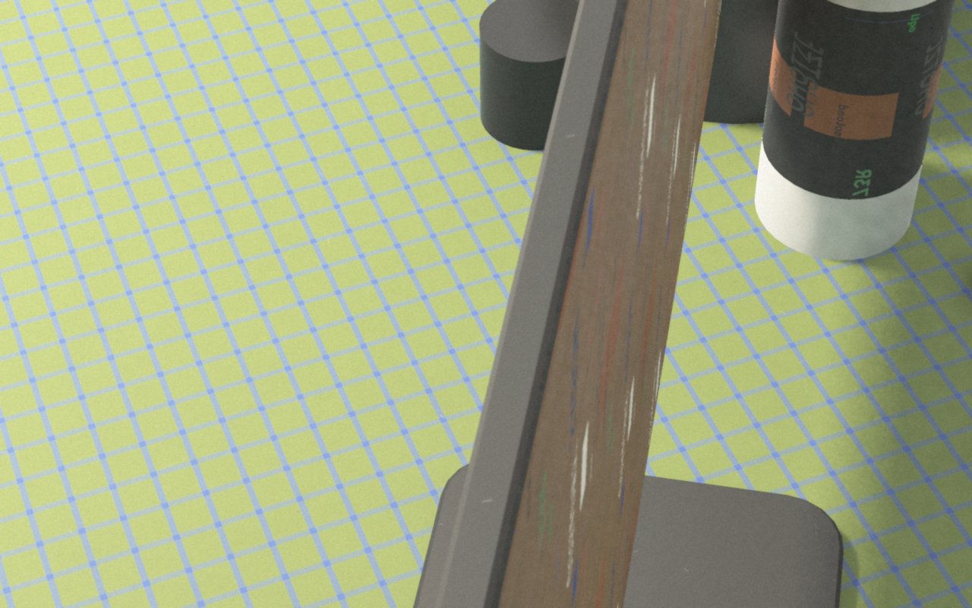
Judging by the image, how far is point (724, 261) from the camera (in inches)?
38.93

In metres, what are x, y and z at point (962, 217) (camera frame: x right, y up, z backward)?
(0.230, 0.042, -1.008)

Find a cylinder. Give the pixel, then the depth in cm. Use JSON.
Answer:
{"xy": [522, 68], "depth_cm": 100.4}

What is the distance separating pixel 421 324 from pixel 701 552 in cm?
18.1

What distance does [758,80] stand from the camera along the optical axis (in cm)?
103.3

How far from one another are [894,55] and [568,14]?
18.9 centimetres

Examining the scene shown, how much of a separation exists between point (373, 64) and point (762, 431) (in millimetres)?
306

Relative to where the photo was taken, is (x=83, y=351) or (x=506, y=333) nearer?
(x=506, y=333)

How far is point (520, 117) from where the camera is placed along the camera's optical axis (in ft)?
3.37

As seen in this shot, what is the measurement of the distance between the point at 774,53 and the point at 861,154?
0.198ft

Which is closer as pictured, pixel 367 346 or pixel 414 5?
pixel 367 346

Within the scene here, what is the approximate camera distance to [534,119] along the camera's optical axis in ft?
3.37

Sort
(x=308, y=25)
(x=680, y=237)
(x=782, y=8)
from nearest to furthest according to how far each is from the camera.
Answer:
(x=680, y=237) → (x=782, y=8) → (x=308, y=25)

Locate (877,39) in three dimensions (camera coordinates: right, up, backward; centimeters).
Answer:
(16.7, 11.3, -89.0)

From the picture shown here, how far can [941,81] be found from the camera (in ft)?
3.53

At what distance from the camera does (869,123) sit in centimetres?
92.6

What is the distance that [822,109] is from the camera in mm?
926

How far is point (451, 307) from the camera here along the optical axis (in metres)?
0.97
